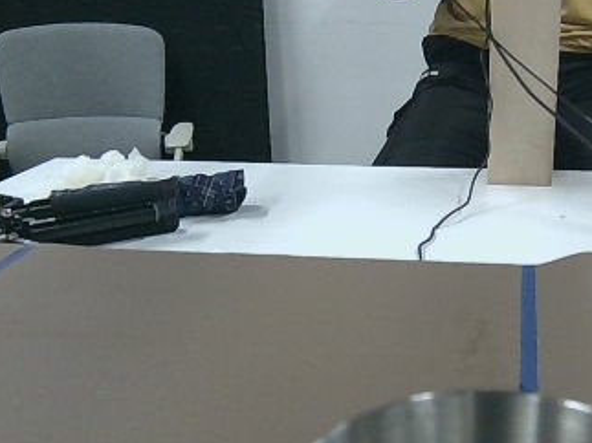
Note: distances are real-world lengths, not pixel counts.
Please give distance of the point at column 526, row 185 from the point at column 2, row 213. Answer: 685 millimeters
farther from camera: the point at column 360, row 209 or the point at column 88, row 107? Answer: the point at column 88, row 107
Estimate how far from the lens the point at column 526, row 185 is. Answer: 1200 millimeters
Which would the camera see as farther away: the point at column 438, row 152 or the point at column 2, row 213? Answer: the point at column 438, row 152
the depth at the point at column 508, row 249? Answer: 958 millimeters
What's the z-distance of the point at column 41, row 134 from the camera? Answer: 2426 millimeters
